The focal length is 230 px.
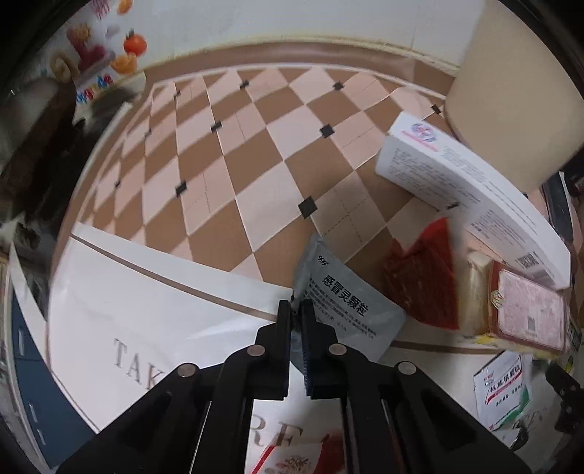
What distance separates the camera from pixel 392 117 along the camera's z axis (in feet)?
0.630

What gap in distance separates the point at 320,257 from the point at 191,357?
120mm

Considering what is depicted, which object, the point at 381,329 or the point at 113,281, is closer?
the point at 381,329

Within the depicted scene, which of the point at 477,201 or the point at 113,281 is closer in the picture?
the point at 477,201

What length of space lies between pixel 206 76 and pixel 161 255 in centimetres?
29.6

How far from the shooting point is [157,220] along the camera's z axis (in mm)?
182

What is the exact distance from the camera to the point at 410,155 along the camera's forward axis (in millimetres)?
134

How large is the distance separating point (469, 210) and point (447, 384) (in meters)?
0.132

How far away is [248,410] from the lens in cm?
5.3

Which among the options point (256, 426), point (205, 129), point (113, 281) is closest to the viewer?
point (256, 426)

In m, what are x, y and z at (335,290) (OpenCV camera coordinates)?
(0.026, 0.027, 0.134)

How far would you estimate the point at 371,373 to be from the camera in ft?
0.203

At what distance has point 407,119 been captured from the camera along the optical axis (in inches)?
5.27

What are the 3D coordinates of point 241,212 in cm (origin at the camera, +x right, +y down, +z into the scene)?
(-4.2, -2.7, 17.3)

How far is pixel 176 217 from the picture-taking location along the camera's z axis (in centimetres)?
18.0

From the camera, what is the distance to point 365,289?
133 mm

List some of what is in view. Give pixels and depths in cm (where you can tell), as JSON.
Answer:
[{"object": "grey foil medicine sachet", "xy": [343, 302], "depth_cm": 13.3}, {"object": "green-and-white sachet", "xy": [502, 393]}]

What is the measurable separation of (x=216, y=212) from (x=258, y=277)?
6.7cm
